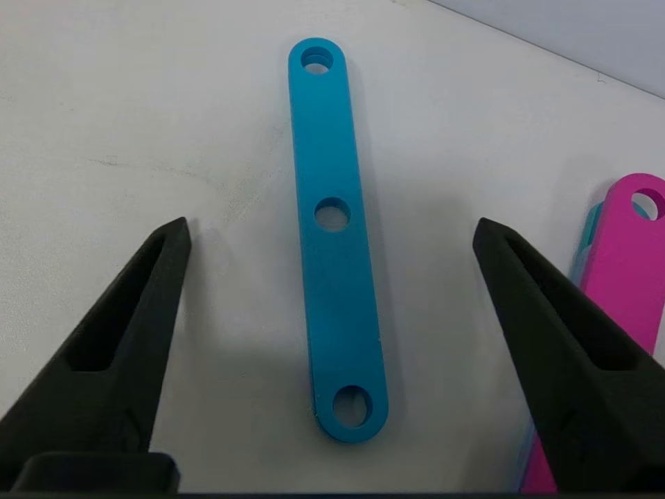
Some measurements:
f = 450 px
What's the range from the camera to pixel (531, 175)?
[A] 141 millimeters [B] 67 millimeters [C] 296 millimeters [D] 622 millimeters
A
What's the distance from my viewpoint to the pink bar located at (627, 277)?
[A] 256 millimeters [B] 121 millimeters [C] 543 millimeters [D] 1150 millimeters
B
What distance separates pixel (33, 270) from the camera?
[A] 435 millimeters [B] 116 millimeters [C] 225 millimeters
B
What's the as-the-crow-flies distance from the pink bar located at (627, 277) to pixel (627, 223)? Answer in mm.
15 millimeters
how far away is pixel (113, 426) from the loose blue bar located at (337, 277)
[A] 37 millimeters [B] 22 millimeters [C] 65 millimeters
C
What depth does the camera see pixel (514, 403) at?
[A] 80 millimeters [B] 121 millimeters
B
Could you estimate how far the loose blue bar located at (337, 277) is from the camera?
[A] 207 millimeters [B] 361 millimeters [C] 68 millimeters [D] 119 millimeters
D
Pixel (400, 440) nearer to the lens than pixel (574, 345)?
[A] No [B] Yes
A
